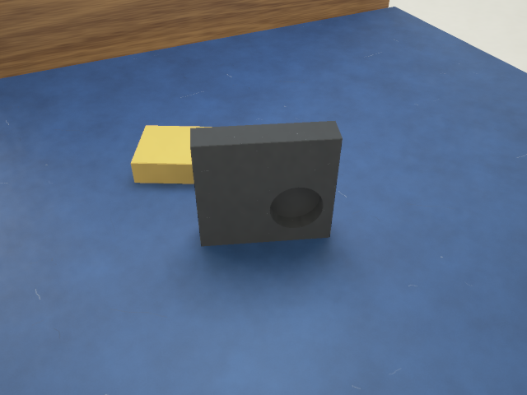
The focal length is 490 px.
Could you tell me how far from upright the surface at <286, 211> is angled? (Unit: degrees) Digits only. 0
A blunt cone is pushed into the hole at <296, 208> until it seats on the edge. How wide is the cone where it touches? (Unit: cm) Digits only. 5
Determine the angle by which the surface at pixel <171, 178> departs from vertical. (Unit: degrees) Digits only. 0
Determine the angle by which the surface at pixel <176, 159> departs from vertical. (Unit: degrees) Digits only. 89
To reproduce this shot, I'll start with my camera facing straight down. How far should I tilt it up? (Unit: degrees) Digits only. 50
